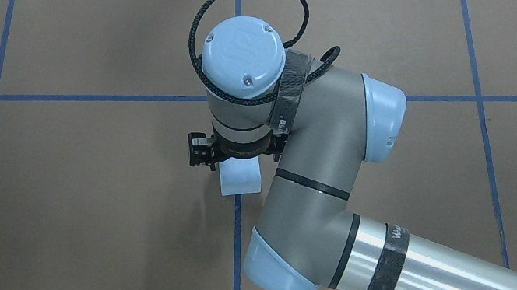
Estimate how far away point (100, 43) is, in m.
0.936
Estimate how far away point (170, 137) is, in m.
0.870
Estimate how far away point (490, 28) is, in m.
0.951
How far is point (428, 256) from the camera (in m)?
0.487
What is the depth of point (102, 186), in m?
0.848
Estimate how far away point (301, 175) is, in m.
0.498
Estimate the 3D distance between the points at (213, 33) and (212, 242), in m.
0.403
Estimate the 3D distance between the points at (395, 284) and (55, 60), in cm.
69.8
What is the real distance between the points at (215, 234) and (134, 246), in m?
0.122
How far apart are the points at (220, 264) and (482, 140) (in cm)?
46.3
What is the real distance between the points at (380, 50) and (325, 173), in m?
0.511
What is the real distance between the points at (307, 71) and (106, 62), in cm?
52.9
